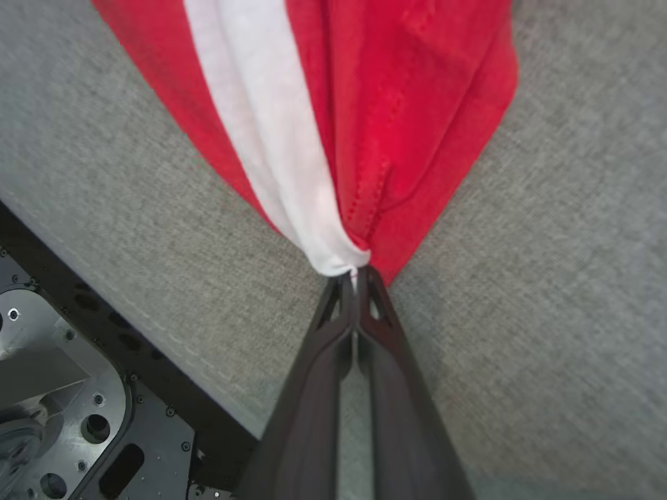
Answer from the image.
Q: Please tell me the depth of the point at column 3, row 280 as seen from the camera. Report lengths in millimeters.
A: From the viewpoint of this photo, the point at column 3, row 280 is 275 millimeters away.
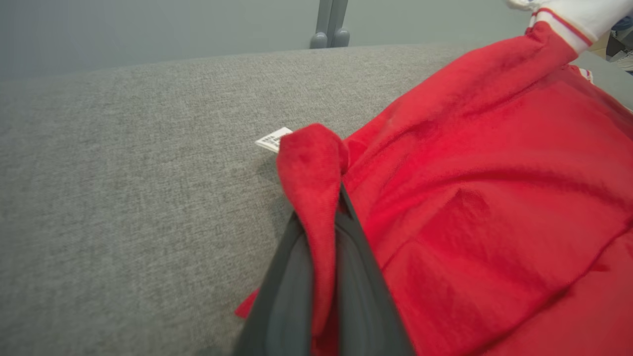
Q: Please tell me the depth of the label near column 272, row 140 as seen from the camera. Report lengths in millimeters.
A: From the viewpoint of this photo, the label near column 272, row 140 is 133 millimeters away.
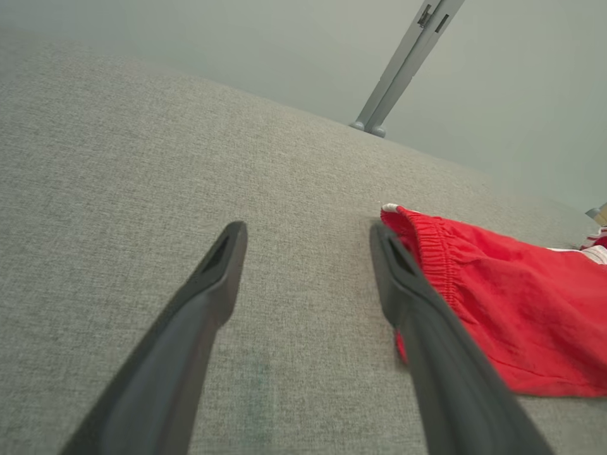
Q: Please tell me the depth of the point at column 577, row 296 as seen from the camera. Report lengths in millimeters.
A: From the viewpoint of this photo, the point at column 577, row 296 is 267 millimeters away.
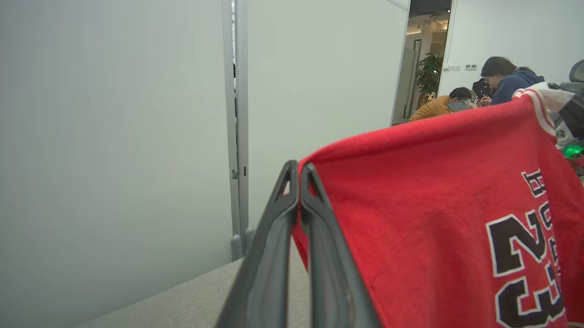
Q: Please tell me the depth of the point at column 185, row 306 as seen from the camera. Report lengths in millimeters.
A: From the viewpoint of this photo, the point at column 185, row 306 is 376 millimeters away.
